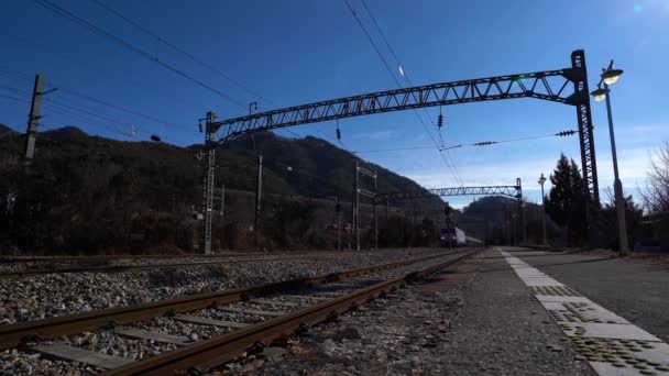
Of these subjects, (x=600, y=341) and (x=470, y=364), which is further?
(x=600, y=341)

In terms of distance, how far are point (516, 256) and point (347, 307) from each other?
84.1 feet

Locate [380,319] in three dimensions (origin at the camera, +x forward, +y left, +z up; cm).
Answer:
(666, -72, -206)

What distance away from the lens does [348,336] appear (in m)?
5.34

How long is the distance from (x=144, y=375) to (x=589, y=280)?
12.1 metres

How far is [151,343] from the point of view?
4.82m

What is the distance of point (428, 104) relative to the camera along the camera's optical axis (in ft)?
86.6

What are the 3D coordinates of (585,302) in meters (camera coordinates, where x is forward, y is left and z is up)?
(7.92, -4.69, -2.15)

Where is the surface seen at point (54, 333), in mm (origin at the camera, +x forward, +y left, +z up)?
(4898, 3233, -1683)

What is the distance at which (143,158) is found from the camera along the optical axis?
40938 mm

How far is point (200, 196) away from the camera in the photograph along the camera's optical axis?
48094 mm

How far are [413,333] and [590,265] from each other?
15.3 meters

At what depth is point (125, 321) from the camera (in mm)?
5742

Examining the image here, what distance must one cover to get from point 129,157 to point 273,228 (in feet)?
58.9

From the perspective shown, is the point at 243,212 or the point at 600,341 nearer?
the point at 600,341

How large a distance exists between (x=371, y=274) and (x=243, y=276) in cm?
466

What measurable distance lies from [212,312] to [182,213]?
24.2 meters

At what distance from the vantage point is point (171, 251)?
2678 centimetres

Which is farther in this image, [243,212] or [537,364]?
[243,212]

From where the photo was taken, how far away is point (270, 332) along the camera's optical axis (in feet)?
16.7

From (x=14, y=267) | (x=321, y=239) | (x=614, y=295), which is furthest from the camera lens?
(x=321, y=239)

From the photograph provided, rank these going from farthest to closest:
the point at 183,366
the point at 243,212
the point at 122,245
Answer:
the point at 243,212 → the point at 122,245 → the point at 183,366

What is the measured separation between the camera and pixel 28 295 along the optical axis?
7742mm
